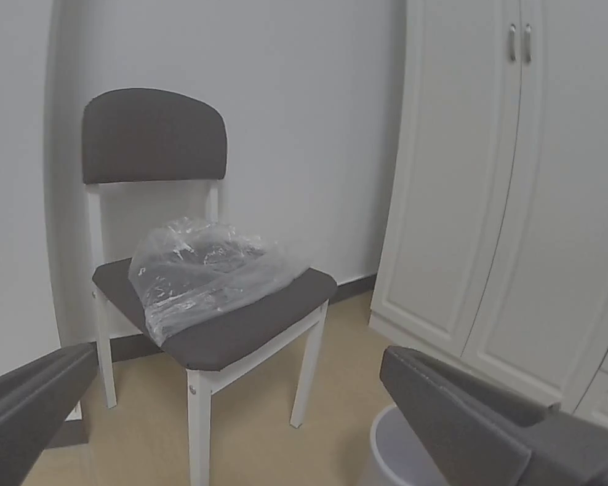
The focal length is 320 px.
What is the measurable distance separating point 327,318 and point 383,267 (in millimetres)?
323

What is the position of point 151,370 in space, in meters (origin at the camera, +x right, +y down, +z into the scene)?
(-0.450, 0.408, 0.885)

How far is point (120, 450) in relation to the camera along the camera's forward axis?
0.609m

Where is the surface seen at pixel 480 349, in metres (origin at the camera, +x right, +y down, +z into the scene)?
(0.564, 0.343, 0.965)

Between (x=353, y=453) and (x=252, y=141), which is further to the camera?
(x=252, y=141)

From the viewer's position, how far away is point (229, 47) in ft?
2.626

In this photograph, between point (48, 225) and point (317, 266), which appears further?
point (317, 266)

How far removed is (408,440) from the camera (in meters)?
0.647

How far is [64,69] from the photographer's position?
21.31 inches

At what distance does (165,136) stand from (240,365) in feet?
1.614

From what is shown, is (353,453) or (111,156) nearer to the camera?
(111,156)

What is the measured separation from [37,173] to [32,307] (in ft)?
0.821

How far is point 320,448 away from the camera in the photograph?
0.755m

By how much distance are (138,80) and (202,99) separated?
192 mm

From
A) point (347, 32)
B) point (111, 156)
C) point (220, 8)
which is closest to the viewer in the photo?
point (111, 156)

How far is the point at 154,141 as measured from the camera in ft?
1.980

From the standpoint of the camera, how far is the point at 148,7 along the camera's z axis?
2.011ft

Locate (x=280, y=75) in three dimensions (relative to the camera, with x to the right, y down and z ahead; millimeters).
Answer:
(-61, -534, 940)

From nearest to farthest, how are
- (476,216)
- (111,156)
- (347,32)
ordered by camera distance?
(111,156) → (476,216) → (347,32)

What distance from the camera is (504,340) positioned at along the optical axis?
90.2 centimetres

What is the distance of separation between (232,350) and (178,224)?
1.055ft

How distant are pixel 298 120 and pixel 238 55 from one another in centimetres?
30.8

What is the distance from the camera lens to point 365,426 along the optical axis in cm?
84.1
